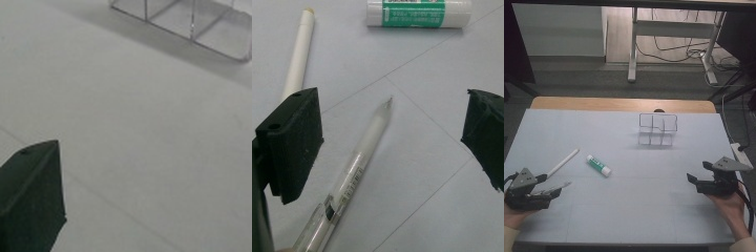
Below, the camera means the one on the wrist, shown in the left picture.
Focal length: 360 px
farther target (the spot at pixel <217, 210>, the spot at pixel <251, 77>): The spot at pixel <251, 77>.
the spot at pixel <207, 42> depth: 10.1 inches.
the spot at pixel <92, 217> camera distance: 6.8 inches.
